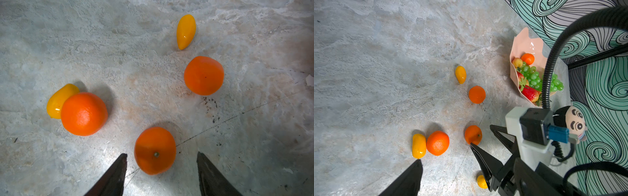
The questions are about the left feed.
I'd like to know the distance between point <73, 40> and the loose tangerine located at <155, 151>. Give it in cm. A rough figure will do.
About 18 cm apart.
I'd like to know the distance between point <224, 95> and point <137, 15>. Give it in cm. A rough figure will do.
About 16 cm apart.
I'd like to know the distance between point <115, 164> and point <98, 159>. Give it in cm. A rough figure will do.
About 6 cm apart.
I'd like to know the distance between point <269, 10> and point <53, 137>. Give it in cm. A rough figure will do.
About 34 cm apart.
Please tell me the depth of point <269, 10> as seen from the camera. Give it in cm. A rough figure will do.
Maybe 17 cm.
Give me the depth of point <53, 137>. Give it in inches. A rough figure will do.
Roughly 5 in.
